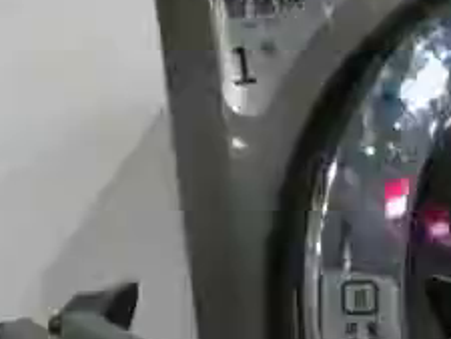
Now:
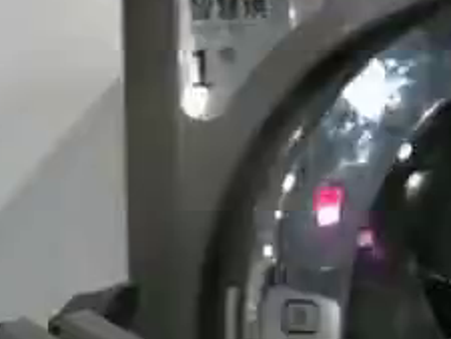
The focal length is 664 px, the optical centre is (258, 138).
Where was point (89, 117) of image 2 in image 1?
[143, 142]
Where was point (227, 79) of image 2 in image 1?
[269, 73]
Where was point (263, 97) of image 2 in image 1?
[307, 86]
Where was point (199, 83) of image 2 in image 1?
[241, 80]
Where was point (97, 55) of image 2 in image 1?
[140, 88]
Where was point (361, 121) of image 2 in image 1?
[404, 102]
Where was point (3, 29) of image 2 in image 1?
[47, 73]
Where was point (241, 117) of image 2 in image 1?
[288, 112]
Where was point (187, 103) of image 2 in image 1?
[232, 100]
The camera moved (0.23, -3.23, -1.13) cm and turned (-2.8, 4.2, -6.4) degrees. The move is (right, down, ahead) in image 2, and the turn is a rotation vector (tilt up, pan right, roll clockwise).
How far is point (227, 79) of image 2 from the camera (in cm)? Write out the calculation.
Same point in image 1: (269, 73)
Lens distortion: small
With the camera's turn undone = (269, 73) rotated by (2.8, -4.2, 6.4) degrees = (229, 39)
Parallax in y = 39 - 79 = -40 px
Pixels from centre = 39 - 138 = -99 px
Depth = (focal length * move down - pixels from centre * move ahead) / parallax = (664 * (-3.23) - (-99) * (-1.13)) / (-40) = (-2144.72 - 111.87) / (-40) = -2256.59 / (-40) = 56.4 cm
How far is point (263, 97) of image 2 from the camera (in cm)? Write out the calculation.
Same point in image 1: (307, 86)
Lens distortion: small
With the camera's turn undone = (307, 86) rotated by (2.8, -4.2, 6.4) degrees = (266, 57)
Parallax in y = 57 - 97 = -40 px
Pixels from centre = 57 - 138 = -81 px
Depth = (focal length * move down - pixels from centre * move ahead) / parallax = (664 * (-3.23) - (-81) * (-1.13)) / (-40) = (-2144.72 - 91.53) / (-40) = -2236.25 / (-40) = 55.9 cm
